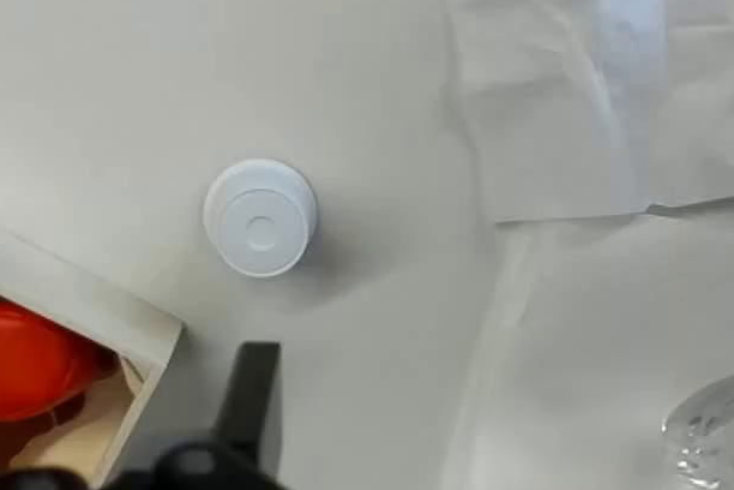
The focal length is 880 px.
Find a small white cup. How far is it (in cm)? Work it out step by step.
Pixel: (260, 231)
Edge pixels: (220, 257), (301, 176)
Size in the image = √((301 − 220)² + (257 − 176)²) = 115 px
Actual size ≈ 4.8 cm
Distance from the camera = focal length × actual size ÷ size in the image = 880 × 4.8 ÷ 115 = 36.7 cm
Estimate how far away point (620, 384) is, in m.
0.42
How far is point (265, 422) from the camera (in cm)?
13.0
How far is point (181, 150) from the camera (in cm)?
38.6
